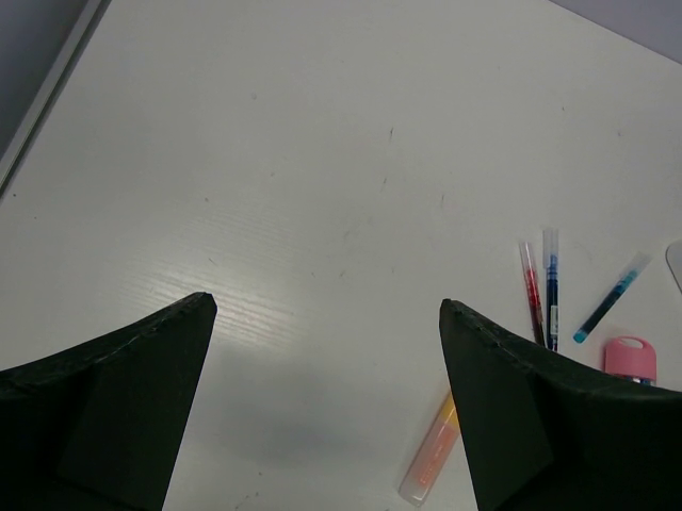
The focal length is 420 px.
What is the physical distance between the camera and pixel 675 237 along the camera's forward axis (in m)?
0.490

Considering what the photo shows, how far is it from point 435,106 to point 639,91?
291 millimetres

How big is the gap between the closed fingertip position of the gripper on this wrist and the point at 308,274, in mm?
237

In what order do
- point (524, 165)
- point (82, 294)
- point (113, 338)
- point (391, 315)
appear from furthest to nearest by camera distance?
point (524, 165) > point (391, 315) > point (82, 294) > point (113, 338)

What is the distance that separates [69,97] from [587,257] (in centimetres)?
54.0

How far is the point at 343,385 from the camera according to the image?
372 mm

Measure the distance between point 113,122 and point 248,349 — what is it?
0.237 m

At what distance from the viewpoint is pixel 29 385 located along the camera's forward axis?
6.6 cm

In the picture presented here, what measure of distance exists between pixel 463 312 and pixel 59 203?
1.181 ft

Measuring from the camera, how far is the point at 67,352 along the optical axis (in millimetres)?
91

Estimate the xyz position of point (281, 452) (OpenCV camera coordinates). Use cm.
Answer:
(-5.0, 16.3, 34.9)

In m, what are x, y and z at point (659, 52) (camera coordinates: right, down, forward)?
(0.422, -0.274, 0.550)

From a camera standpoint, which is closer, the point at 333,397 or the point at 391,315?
the point at 333,397

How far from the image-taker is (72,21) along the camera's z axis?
394 mm

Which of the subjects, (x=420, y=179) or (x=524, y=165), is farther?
(x=524, y=165)

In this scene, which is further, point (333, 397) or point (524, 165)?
point (524, 165)

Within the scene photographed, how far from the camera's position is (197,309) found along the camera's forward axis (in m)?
0.137

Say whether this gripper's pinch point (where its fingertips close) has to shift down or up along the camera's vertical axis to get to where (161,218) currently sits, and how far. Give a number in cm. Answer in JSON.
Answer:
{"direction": "up", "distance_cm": 5.2}

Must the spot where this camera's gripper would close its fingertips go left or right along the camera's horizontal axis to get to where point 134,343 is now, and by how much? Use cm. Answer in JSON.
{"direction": "left", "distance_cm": 4.2}

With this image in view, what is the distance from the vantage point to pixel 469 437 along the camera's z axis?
11.5 centimetres

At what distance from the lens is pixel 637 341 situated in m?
0.448

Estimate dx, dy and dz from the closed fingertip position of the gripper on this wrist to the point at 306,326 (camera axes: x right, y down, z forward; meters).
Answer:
(-0.025, 0.043, 0.225)

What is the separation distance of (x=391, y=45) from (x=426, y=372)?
34.7cm

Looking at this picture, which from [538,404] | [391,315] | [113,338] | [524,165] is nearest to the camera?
[538,404]

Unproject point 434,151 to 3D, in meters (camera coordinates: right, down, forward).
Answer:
(0.098, -0.113, 0.440)

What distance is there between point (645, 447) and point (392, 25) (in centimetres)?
49.9

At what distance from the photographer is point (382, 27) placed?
1.503 ft
